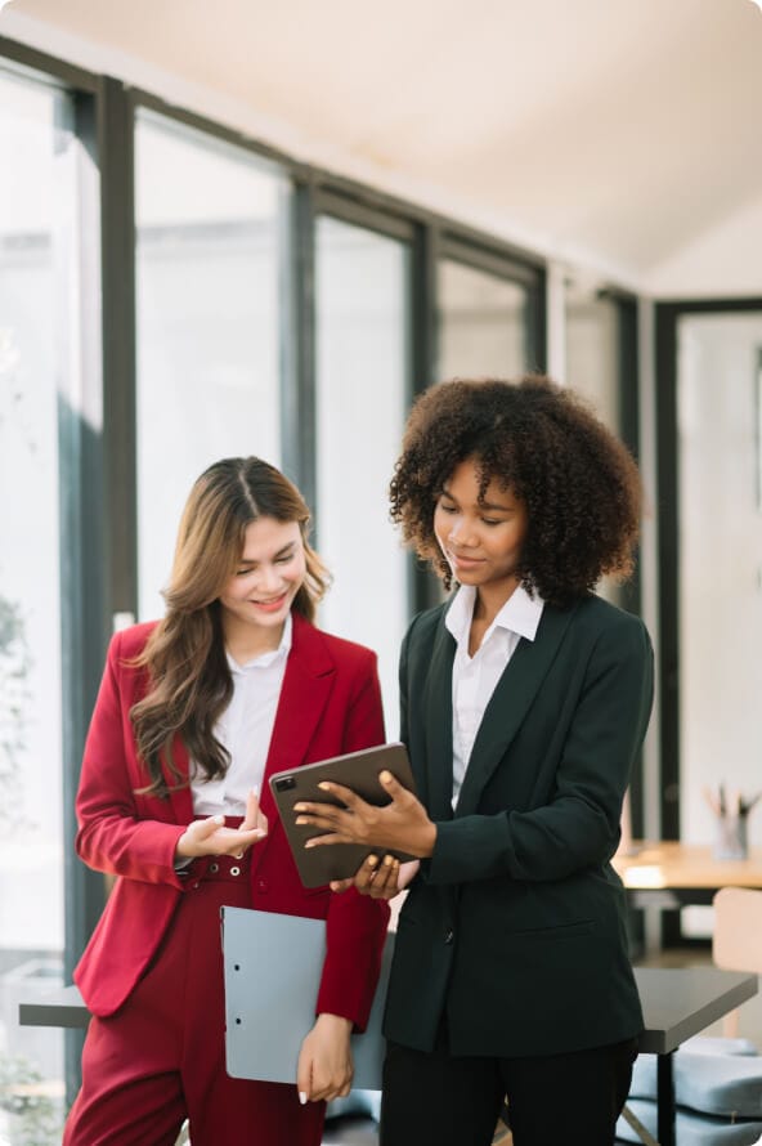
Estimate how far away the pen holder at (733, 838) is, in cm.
483.6
